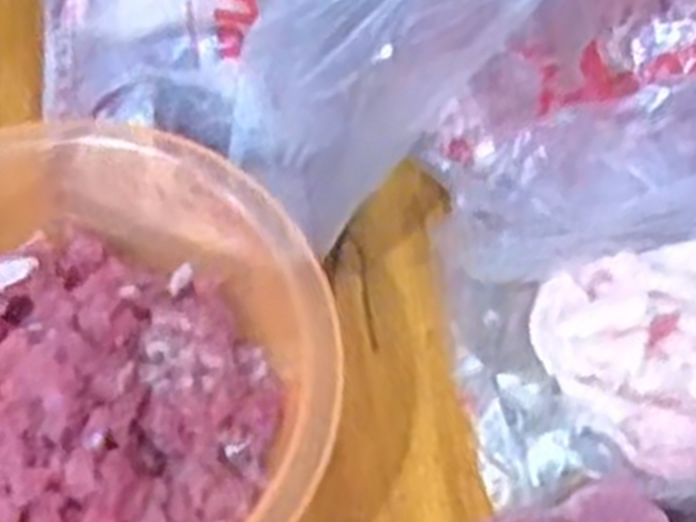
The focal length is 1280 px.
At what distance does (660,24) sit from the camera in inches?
24.02

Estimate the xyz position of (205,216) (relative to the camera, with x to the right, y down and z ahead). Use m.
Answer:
(-0.066, -0.020, 0.589)

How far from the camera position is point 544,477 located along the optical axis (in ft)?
1.86

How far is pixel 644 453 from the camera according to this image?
57.6 cm

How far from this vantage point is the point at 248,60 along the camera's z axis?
0.57 m

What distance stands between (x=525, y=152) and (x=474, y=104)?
4.2 cm

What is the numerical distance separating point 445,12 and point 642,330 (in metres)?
0.17

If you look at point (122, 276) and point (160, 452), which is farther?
point (122, 276)

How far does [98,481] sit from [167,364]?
70 mm

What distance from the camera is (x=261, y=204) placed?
1.866ft

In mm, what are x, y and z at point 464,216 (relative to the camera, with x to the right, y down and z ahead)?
(55, -21, 608)

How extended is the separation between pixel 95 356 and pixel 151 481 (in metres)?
0.06

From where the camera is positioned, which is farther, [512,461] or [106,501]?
[512,461]

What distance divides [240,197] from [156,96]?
0.07 meters

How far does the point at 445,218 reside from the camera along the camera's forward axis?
0.61 metres

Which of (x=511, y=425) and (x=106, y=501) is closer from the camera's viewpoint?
(x=106, y=501)

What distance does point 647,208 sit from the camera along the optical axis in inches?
23.24

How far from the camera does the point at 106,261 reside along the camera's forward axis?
60.6 centimetres

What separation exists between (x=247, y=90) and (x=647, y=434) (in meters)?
0.24

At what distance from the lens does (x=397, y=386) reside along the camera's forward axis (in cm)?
60.6

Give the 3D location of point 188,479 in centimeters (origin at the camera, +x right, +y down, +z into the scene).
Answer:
(-6.8, 9.3, 53.9)
